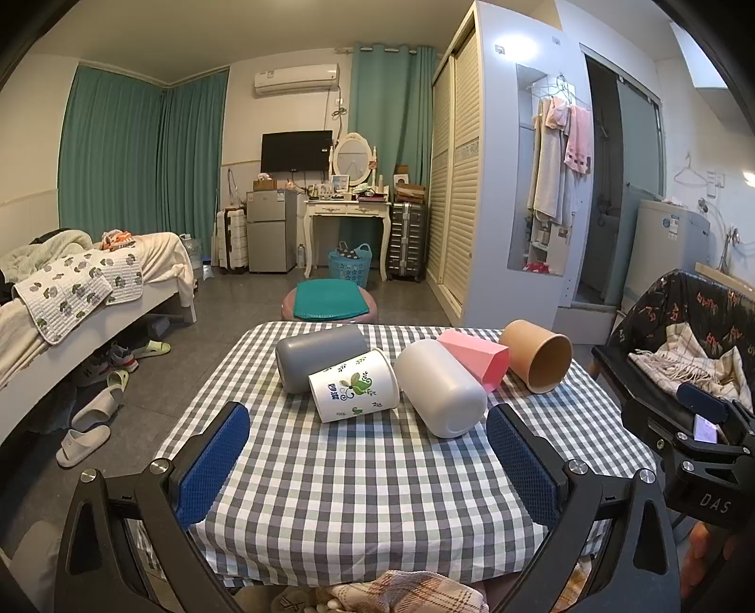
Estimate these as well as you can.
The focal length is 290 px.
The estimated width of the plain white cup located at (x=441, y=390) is seven centimetres.
